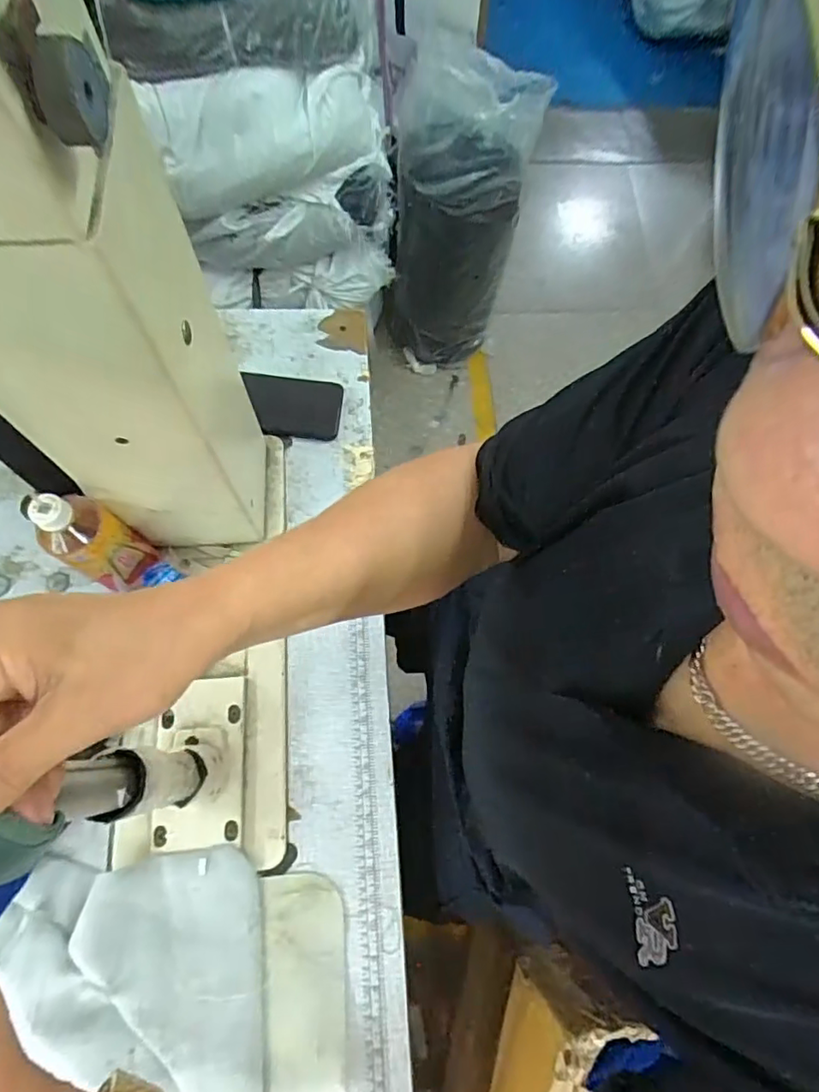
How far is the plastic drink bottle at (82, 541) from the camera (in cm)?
59.4
